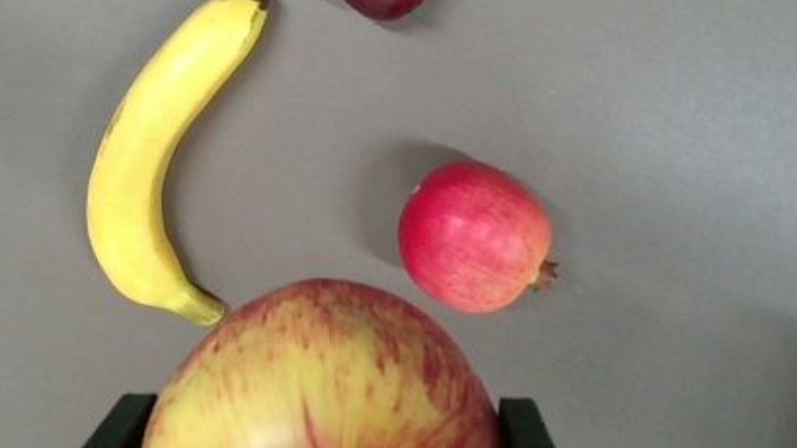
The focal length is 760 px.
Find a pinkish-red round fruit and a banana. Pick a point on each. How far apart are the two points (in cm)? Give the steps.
Pinkish-red round fruit: pixel (474, 230), depth ≈ 37.0 cm
Banana: pixel (184, 74), depth ≈ 38.7 cm
Gap across the image ≈ 16.6 cm
Depth gap = 38.7 − 37.0 = 1.7 cm
Distance = √(gap across the image² + depth gap²) = √(16.6² + 1.7²) = 16.7 cm
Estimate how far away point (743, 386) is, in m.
0.458
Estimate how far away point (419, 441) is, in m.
0.124
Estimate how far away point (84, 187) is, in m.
0.435
